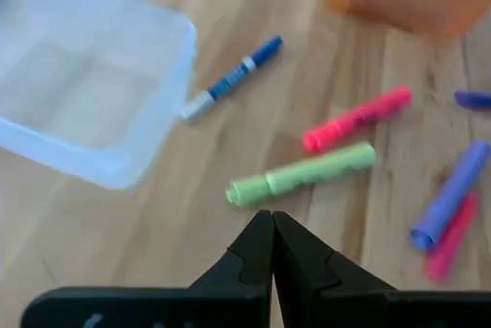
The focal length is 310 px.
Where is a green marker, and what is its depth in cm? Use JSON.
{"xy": [318, 169], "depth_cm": 23.6}
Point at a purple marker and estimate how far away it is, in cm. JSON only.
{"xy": [428, 229], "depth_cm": 22.2}
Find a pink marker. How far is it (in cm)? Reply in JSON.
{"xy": [441, 257], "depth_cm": 21.9}
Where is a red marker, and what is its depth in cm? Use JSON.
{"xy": [384, 107], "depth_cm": 27.5}
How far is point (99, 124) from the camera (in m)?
0.25
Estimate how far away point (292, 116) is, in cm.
27.7
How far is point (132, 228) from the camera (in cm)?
21.5
